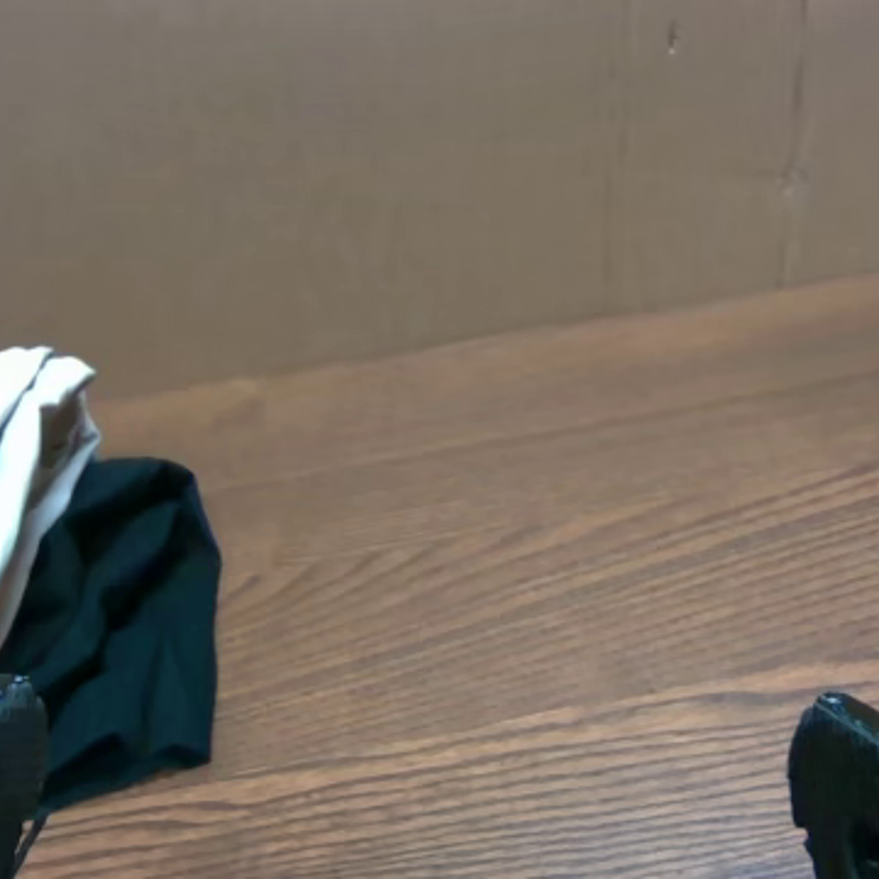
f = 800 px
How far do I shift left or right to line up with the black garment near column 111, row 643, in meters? 0.132 m to the left
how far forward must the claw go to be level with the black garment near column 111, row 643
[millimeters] 191 mm
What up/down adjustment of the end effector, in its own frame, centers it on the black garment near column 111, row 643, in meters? 0.152 m down
